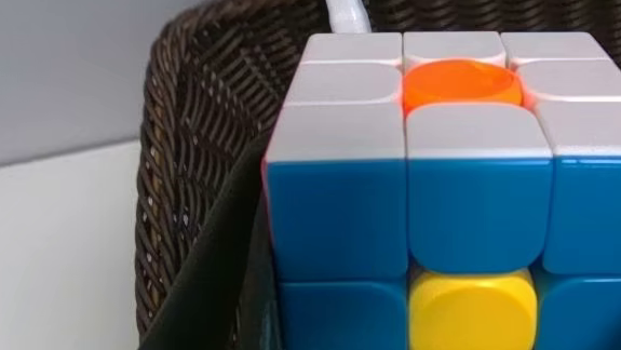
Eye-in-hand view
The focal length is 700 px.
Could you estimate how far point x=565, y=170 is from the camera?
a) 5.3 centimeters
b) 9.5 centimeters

b)

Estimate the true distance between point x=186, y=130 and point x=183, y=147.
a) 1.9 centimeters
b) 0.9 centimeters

b)

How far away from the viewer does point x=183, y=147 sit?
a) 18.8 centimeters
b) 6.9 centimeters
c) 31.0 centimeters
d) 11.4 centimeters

c)

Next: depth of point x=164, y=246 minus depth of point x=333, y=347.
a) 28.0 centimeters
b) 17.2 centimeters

b)

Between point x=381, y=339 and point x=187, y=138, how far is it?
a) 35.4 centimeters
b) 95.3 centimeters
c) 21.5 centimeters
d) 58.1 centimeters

c)

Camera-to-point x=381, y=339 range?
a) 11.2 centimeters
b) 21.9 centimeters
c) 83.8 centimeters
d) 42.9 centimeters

a)

